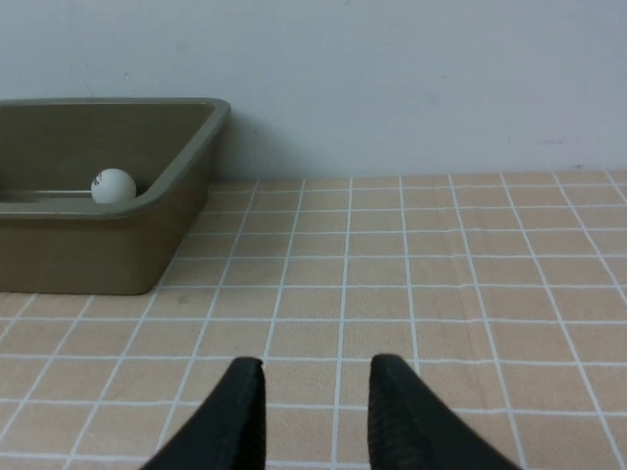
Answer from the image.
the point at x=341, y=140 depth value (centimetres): 58.8
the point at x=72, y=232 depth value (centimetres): 39.8
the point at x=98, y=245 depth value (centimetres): 40.7
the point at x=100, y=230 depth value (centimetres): 39.3
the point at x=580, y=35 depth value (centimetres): 52.0
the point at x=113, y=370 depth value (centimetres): 37.6
